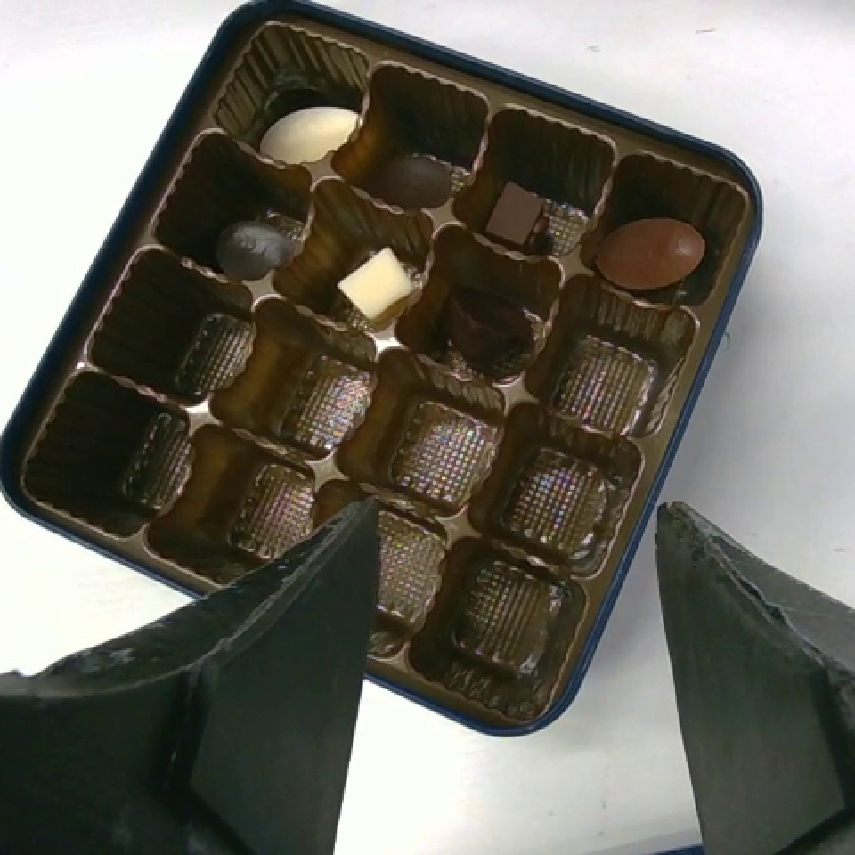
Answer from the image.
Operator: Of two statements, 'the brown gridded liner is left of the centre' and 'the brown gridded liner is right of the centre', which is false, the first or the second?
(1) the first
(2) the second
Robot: (2) the second
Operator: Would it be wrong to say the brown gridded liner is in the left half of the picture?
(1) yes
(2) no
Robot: (2) no
